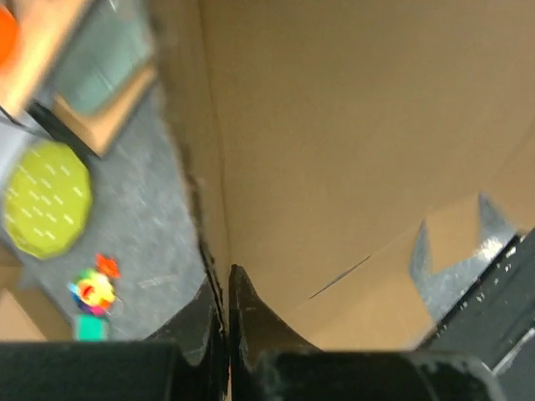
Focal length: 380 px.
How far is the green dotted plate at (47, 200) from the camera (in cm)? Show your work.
True span ≈ 19.3 cm
Opposite edges: (30, 254), (66, 146)
Span in the image = sqrt((66 - 30)^2 + (254 - 146)^2) = 114 px
Depth = focal length * true span / span in the image = 380 * 19.3 / 114 = 64.3 cm
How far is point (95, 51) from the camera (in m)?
0.61
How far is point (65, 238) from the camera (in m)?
0.63
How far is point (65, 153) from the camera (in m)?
0.64
